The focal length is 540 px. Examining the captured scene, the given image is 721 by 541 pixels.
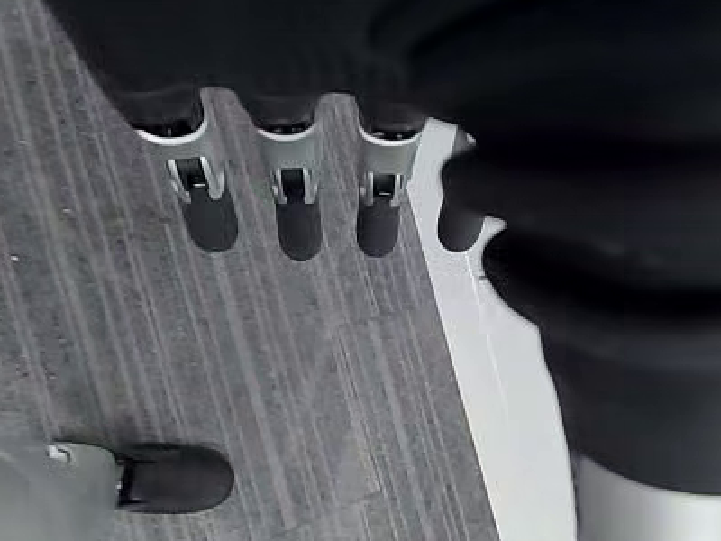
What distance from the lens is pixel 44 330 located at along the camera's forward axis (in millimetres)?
558

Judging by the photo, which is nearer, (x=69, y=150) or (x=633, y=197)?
(x=633, y=197)

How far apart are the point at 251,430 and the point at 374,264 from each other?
24.9 centimetres

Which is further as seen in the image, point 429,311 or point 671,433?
point 429,311

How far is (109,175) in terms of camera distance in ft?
1.960

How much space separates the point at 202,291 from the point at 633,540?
1.932ft

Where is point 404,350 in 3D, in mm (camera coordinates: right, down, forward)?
(58, 104, 704)

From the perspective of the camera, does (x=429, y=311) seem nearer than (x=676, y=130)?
No

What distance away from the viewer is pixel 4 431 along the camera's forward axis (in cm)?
54.0

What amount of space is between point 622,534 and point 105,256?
598mm

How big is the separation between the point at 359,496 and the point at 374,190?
0.577 metres

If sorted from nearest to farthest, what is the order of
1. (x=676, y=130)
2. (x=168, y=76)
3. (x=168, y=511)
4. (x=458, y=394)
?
1. (x=676, y=130)
2. (x=168, y=76)
3. (x=168, y=511)
4. (x=458, y=394)

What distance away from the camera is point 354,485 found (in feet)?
2.178

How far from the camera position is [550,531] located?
659 mm

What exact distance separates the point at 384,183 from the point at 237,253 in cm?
48.9

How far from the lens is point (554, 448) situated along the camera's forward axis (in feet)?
2.044

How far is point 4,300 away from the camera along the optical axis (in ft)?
1.803

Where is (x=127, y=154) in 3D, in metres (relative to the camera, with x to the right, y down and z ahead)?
(-0.246, -0.123, 0.608)

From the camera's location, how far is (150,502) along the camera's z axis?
0.541 metres

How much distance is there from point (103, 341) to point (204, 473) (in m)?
0.168

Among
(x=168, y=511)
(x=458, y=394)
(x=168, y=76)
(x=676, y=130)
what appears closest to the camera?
(x=676, y=130)

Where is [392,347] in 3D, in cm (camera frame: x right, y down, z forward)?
(4.1, 9.8, 69.7)

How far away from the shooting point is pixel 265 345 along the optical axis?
0.636m
